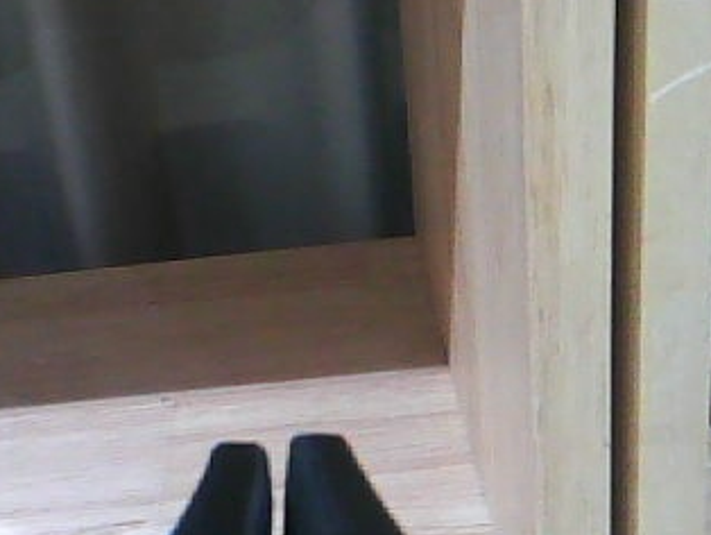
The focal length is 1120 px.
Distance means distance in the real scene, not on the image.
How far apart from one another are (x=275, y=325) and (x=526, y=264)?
10.84 inches

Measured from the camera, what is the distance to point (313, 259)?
1.886 feet

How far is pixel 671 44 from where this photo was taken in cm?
22.9

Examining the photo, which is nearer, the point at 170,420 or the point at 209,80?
the point at 170,420

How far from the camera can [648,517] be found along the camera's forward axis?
28.0 cm

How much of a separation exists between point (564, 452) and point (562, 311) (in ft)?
0.12

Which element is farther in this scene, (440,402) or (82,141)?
(82,141)

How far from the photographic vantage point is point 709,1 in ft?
0.74

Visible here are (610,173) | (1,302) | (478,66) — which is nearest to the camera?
(610,173)

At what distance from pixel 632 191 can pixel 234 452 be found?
0.507 feet

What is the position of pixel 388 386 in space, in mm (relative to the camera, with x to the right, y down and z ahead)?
(13, 48, 460)

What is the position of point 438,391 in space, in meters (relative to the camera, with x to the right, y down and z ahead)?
(0.033, 0.049, 0.453)

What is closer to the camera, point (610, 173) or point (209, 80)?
point (610, 173)

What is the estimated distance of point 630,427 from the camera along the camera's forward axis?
10.64 inches

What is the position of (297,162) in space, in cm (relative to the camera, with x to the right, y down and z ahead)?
(-3.3, -6.1, 64.5)

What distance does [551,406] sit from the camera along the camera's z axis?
259 millimetres

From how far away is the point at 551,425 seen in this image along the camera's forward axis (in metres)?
0.26

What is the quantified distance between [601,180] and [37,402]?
30.0cm

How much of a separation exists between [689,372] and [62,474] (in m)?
0.25

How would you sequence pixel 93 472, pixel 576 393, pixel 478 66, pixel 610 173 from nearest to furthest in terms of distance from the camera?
pixel 610 173 → pixel 576 393 → pixel 478 66 → pixel 93 472

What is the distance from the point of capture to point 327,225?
2.124 ft

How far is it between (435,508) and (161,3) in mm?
335

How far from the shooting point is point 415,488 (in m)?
0.40
